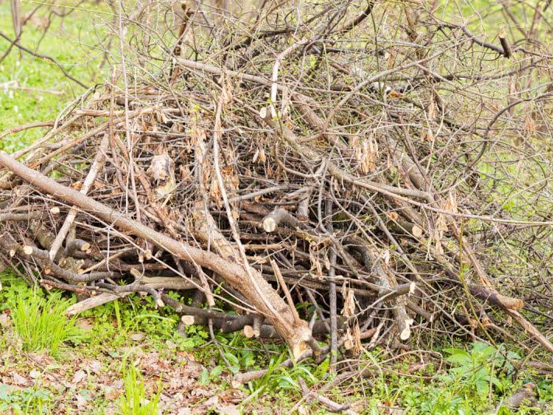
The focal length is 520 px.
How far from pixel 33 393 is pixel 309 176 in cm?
201

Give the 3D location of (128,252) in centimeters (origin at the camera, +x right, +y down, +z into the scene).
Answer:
(-105, 32, 371)

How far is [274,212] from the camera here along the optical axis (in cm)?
342

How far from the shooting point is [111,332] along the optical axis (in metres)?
3.46

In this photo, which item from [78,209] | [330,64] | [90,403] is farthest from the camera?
[330,64]

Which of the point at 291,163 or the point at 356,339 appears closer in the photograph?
the point at 356,339

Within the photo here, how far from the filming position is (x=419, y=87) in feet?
13.9

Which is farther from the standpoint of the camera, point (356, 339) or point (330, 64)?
point (330, 64)

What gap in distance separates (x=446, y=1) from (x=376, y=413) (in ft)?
9.26

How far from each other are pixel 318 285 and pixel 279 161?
0.97 m

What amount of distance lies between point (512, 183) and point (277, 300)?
2.01 metres

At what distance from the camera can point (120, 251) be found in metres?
3.53

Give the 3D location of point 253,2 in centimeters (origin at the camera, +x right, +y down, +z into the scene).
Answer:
(-36, -321, 822)

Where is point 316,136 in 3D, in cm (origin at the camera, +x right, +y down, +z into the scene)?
(23, -41, 306)

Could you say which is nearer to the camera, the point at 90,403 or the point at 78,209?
the point at 90,403

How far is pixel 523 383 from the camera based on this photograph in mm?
3555

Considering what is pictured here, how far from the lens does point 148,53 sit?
405 cm

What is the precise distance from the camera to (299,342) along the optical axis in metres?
3.30

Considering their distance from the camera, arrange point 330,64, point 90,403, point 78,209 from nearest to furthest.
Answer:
point 90,403
point 78,209
point 330,64

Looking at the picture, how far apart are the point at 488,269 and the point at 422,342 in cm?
75

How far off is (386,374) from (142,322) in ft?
5.49

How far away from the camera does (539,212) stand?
4111 mm

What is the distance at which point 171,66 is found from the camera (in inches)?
160
